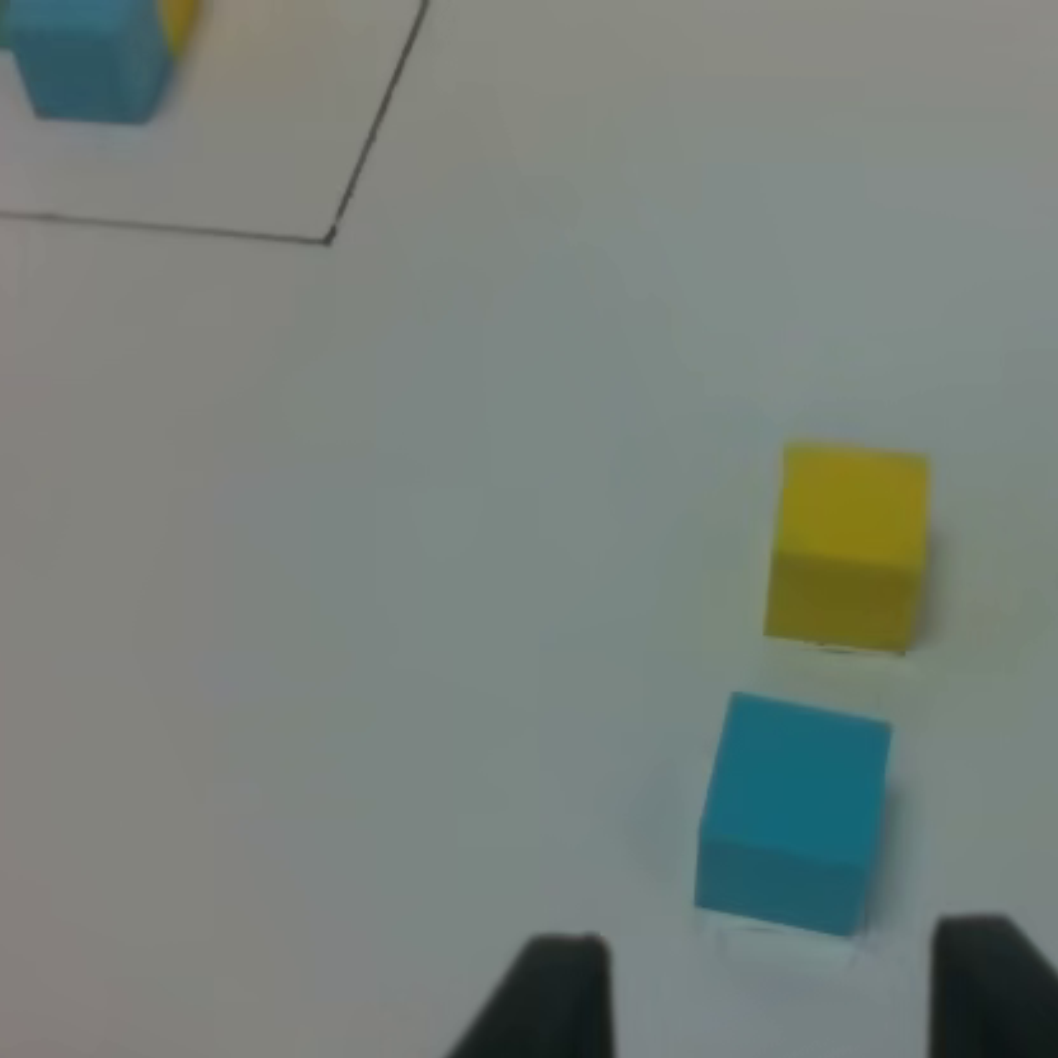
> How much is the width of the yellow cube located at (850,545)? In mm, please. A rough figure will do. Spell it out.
Forty-one millimetres
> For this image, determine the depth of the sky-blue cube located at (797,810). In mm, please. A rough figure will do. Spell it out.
Three hundred sixty-six millimetres
